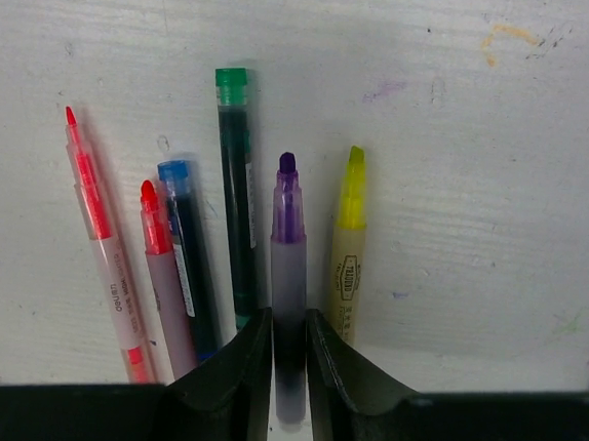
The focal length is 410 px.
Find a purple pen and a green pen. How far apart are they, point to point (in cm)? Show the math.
Purple pen: at (288, 237), depth ≈ 11.6 cm
Green pen: at (229, 80), depth ≈ 11.9 cm
Gap across the image ≈ 5.0 cm
Depth gap = 11.9 - 11.6 = 0.3 cm
Total distance = √(gap across the image² + depth gap²) = √(5.0² + 0.3²) = 5.0 cm
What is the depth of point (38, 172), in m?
0.146
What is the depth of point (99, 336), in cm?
17.3
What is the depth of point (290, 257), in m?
0.117
